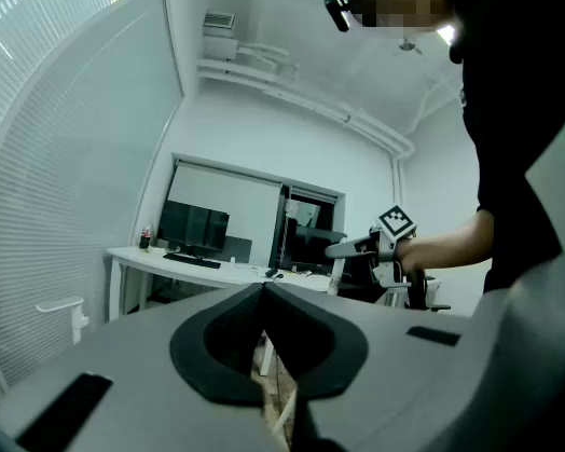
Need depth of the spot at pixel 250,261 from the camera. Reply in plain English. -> Depth: 1.8 m.
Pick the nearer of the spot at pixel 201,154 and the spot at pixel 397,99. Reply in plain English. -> The nearer one is the spot at pixel 201,154.
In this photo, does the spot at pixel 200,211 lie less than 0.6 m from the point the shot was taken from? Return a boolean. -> False
